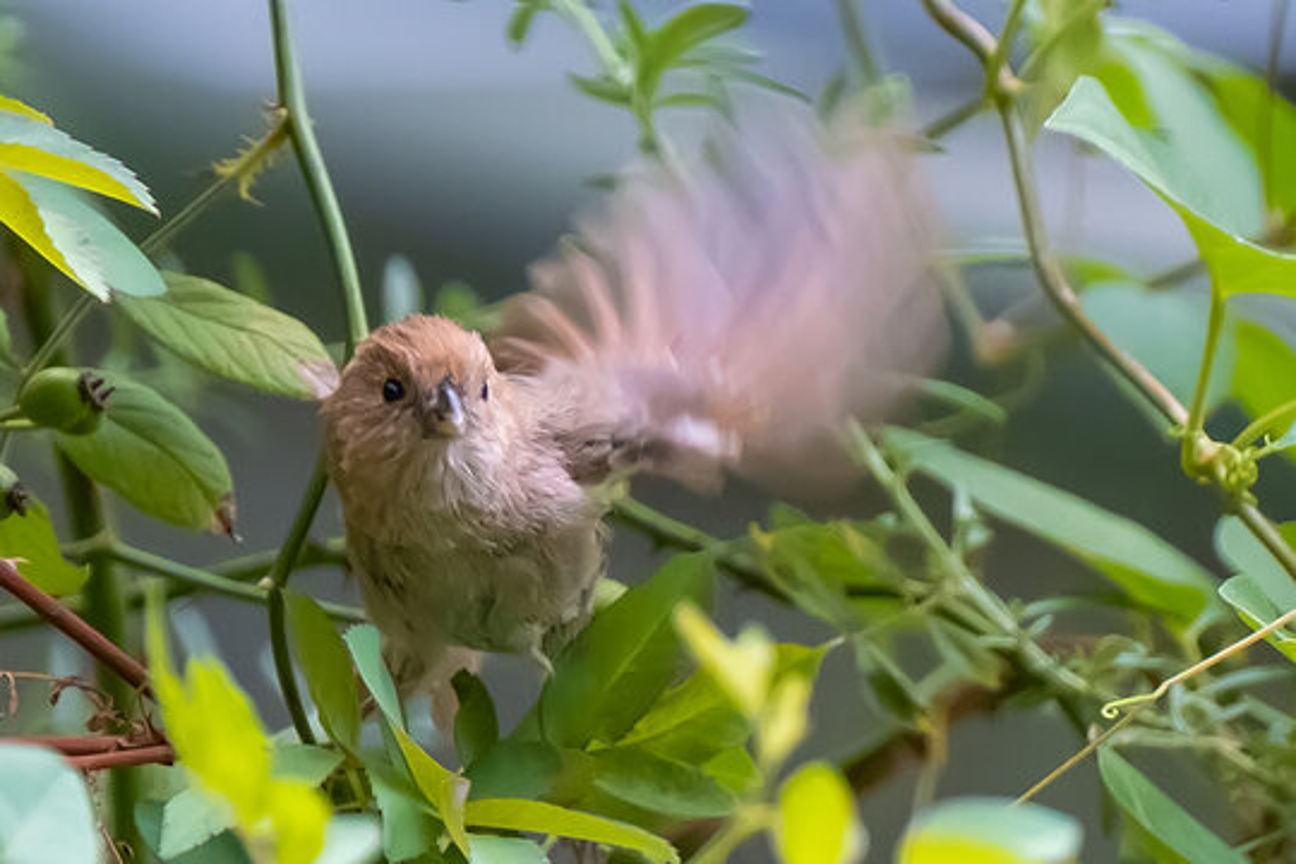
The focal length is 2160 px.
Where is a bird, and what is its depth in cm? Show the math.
Position in the image: (630, 385)
Endpoints: (361, 577), (918, 174)
Apparent size = sqrt((918 - 361)^2 + (577 - 174)^2) = 688 px
Real size ≈ 11.0 cm
Distance = focal length * real size / apparent size = 2160 * 11.0 / 688 = 34.5 cm
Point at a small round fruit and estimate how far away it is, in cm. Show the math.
Position in the image: (66, 399)
Endpoints: (20, 399), (106, 399)
Apparent size = 106 - 20 = 86 px
Real size ≈ 1.3 cm
Distance = focal length * real size / apparent size = 2160 * 1.3 / 86 = 32.7 cm
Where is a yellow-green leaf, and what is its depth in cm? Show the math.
Position in the image: (236, 337)
Endpoints: (118, 298), (337, 380)
Apparent size = sqrt((337 - 118)^2 + (380 - 298)^2) = 234 px
Real size ≈ 3.6 cm
Distance = focal length * real size / apparent size = 2160 * 3.6 / 234 = 33.2 cm
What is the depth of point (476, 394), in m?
0.348
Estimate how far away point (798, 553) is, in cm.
41.8
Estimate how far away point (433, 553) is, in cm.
34.7
